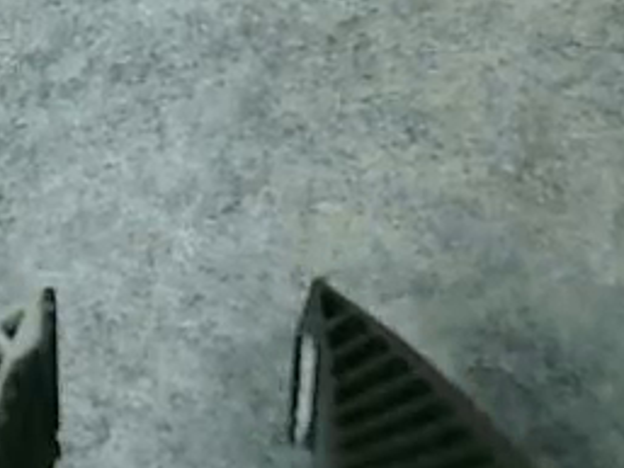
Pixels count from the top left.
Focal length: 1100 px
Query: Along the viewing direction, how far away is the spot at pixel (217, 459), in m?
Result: Roughly 0.181 m from the viewpoint.
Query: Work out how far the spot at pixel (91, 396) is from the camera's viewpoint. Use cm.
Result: Depth: 18.6 cm.
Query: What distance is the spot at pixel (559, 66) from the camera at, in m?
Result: Around 0.210 m.
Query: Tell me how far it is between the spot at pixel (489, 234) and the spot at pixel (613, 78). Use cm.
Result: Best guess: 4.2 cm.
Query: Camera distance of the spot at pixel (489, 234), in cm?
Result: Around 19.6 cm.
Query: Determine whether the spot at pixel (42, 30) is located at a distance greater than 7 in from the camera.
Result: Yes.
